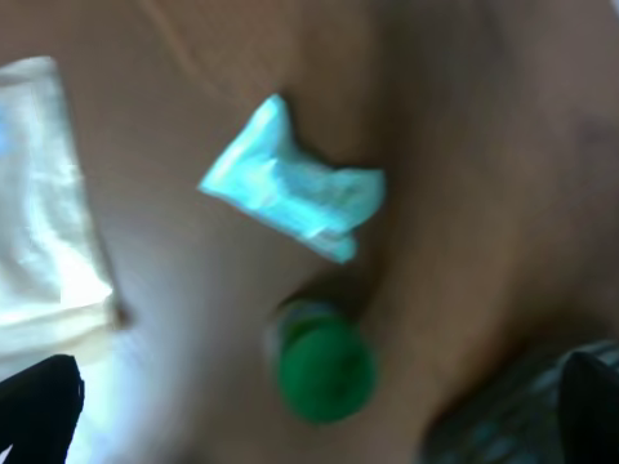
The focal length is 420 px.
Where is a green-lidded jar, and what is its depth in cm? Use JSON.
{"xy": [324, 361], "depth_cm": 27.9}
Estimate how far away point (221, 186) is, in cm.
33.9
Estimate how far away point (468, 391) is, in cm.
39.4
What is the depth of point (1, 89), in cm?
30.5
